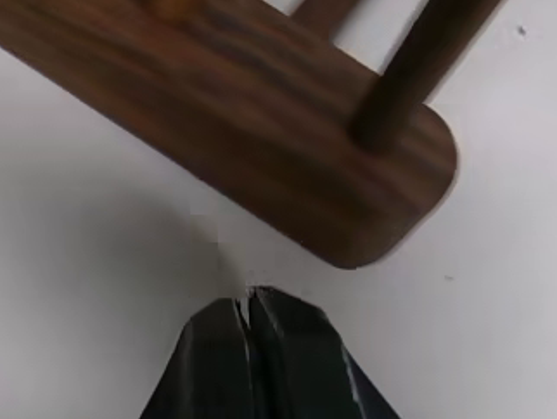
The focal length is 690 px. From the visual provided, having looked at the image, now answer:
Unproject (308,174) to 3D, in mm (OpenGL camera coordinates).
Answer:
(5, 6, -118)

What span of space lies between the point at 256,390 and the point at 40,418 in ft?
0.135

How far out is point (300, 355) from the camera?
73mm

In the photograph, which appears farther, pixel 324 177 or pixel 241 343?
pixel 324 177

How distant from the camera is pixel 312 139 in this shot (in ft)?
0.384

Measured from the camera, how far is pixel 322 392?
68 mm

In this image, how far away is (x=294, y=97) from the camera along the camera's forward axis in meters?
0.119

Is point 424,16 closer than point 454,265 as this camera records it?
Yes

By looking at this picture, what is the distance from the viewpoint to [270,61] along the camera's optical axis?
12.1cm

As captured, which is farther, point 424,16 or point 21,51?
point 21,51

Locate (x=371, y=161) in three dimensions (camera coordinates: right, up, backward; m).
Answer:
(0.015, 0.008, -0.117)

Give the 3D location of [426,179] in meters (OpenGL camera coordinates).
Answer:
(0.024, 0.005, -0.118)

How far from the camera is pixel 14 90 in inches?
4.93

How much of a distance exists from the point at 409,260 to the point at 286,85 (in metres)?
0.038

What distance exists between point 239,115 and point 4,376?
5.7cm

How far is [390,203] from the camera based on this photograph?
0.382 ft

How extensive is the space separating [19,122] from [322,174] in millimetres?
56

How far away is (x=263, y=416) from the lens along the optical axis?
0.230 feet

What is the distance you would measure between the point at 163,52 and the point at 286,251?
4.1 centimetres

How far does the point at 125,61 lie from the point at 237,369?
0.222ft

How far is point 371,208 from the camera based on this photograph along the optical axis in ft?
0.382
